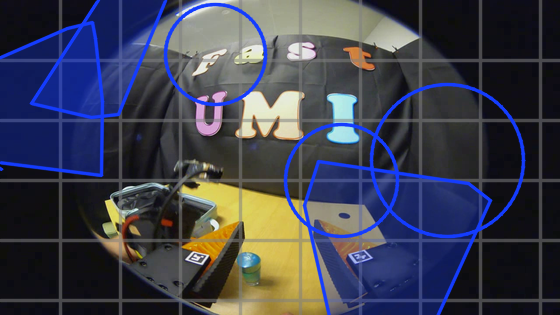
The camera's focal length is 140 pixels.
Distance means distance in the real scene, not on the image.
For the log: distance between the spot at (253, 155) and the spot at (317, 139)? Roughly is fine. 0.35 m
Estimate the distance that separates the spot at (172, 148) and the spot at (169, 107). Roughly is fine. 0.42 m
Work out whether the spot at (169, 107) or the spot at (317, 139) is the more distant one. the spot at (169, 107)
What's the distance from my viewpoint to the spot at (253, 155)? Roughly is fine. 0.75 m
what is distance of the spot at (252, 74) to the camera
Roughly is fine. 0.71 m
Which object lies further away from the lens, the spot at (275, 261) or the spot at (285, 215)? the spot at (285, 215)
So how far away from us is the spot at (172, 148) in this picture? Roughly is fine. 0.86 m
